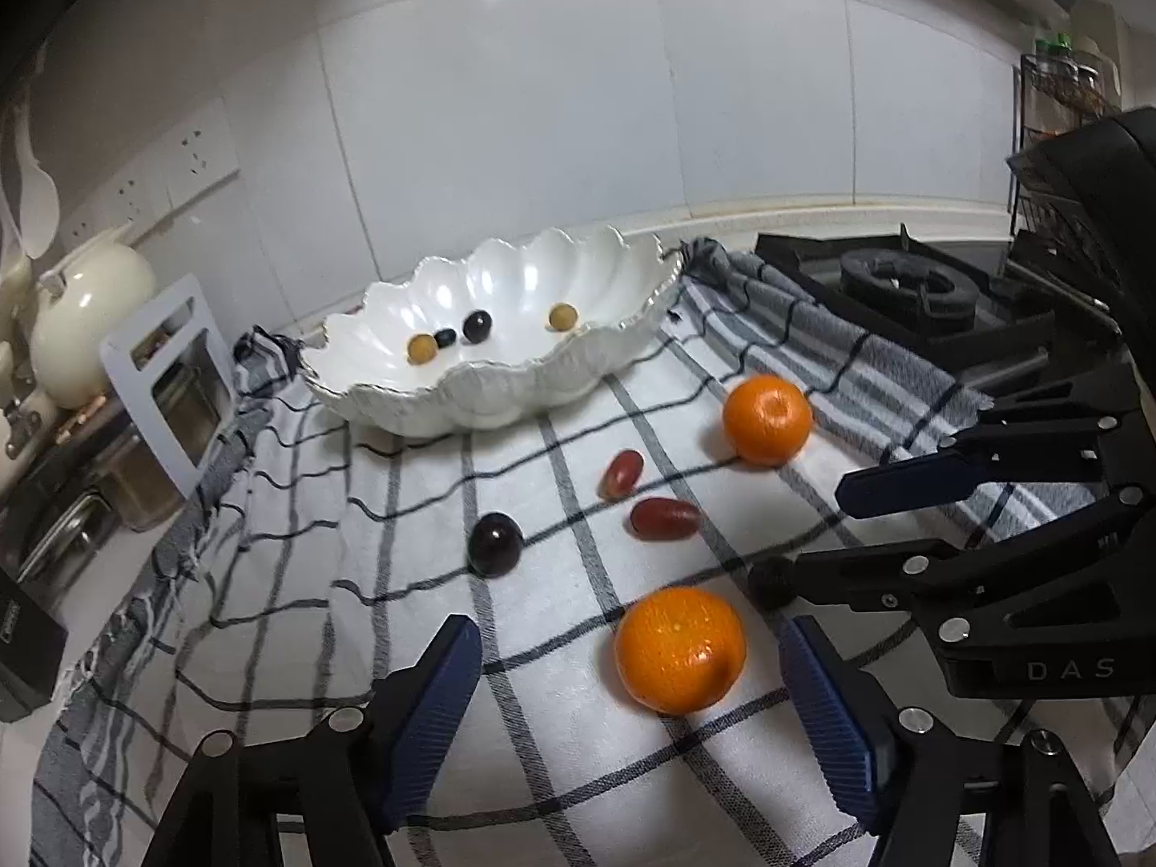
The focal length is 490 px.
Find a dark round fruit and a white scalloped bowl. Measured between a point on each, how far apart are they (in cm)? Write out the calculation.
Dark round fruit: at (496, 543), depth ~ 21.2 cm
White scalloped bowl: at (444, 421), depth ~ 26.1 cm
Gap across the image ~ 7.7 cm
Depth gap = 26.1 - 21.2 = 4.9 cm
Straight-line distance = sqrt(gap across the image**2 + depth gap**2) = sqrt(7.7**2 + 4.9**2) = 9.1 cm
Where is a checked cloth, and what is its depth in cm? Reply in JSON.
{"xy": [556, 830], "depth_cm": 13.6}
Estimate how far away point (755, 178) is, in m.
0.481
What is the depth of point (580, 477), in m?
0.263
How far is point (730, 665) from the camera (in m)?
0.151
